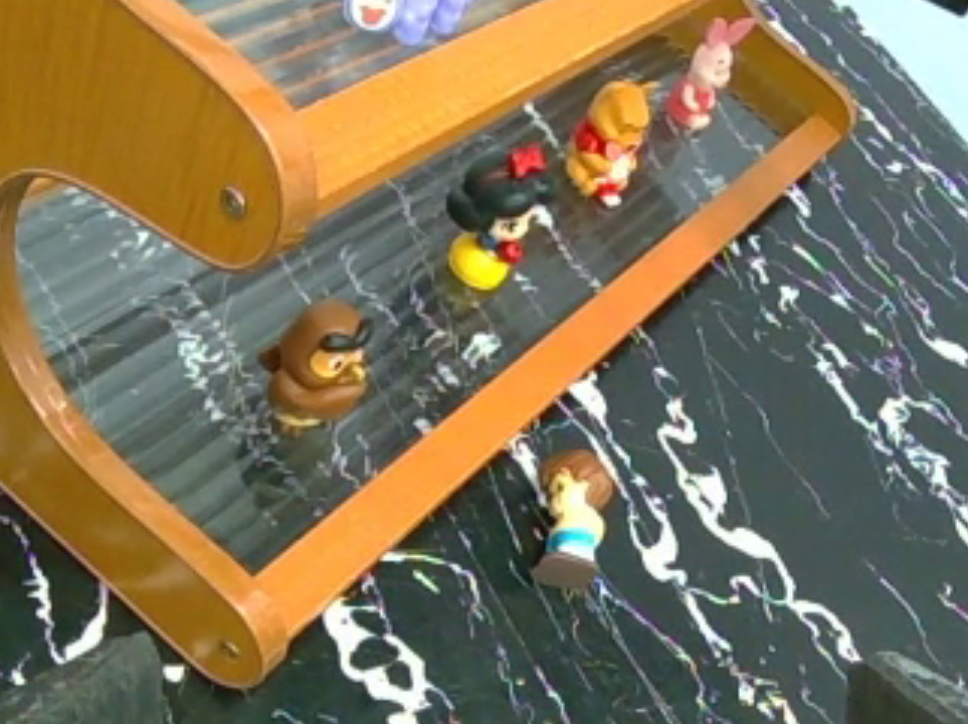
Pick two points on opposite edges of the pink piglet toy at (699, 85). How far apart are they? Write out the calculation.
True span ≈ 5.3 cm
Endpoints: (680, 128), (729, 21)
Apparent span = √((729 − 680)² + (128 − 21)²) = 118 px
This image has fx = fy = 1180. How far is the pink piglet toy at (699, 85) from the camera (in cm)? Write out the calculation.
Depth = focal length × true span ÷ apparent span = 1180 × 5.3 ÷ 118 = 53.0 cm
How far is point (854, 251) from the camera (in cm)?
62.7
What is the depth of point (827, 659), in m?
0.454
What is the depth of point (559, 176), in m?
0.545
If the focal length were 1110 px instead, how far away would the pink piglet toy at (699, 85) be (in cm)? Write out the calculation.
Depth = focal length × true span ÷ apparent span = 1110 × 5.3 ÷ 118 = 49.9 cm
